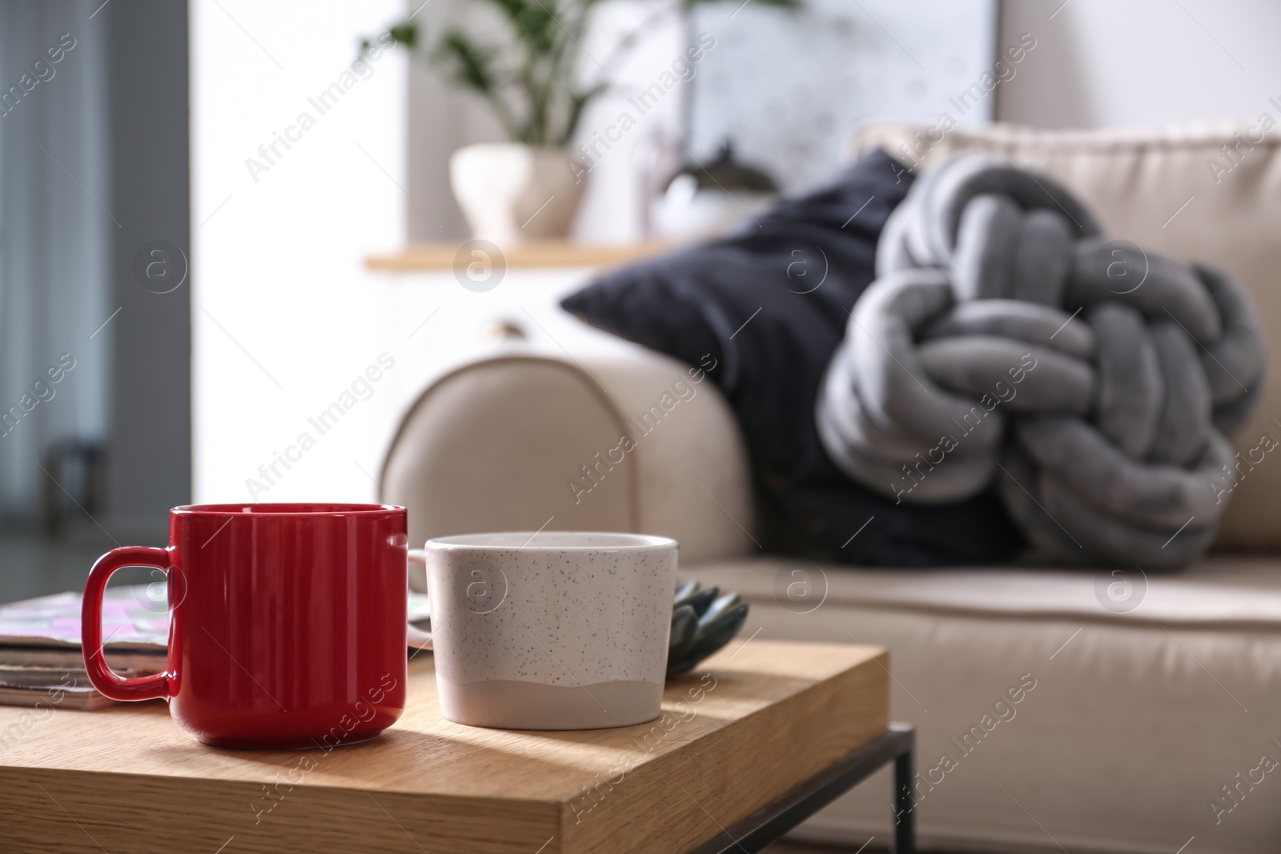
- What's the white speckled cup's width? Round it.
- 0.1m
- From where this photo was taken, how far away is the white plant pot?
A: 9.7m
B: 5.0m
C: 2.6m
- C
- As seen in the photo, which lies farther from the camera: the white speckled cup or the gray knotted cushion at <1043, 370>?
A: the white speckled cup
B: the gray knotted cushion
- B
- How wide should I open the fingers to get around the gray knotted cushion at <1043, 370>?
A: 0.3m
B: 0.6m
- A
